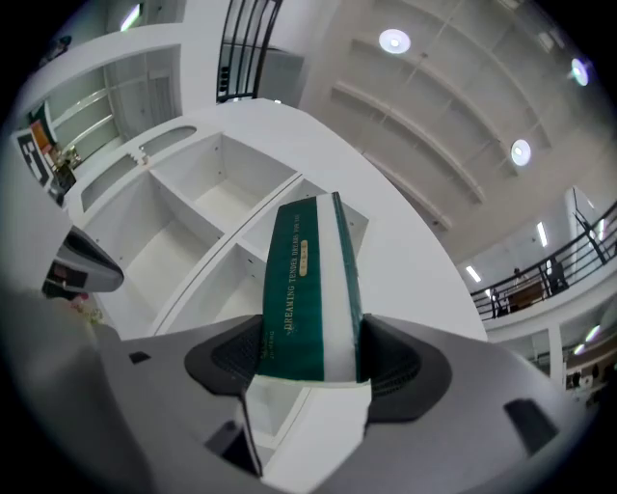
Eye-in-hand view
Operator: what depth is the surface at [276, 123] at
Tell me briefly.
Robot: Relative to the camera, the surface at [276, 123] sits at a depth of 3.9 ft.
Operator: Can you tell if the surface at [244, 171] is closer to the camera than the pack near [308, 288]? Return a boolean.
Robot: False
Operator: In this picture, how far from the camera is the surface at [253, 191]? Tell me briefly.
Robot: The z-distance from the camera to the surface at [253, 191] is 2.1 ft.
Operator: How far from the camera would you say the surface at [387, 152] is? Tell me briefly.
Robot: The camera sees the surface at [387, 152] at a depth of 12.0 ft.
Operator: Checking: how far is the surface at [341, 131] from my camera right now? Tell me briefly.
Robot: The distance from the camera to the surface at [341, 131] is 12.1 ft.
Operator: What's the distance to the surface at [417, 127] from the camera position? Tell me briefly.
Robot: The camera is separated from the surface at [417, 127] by 9.7 ft.
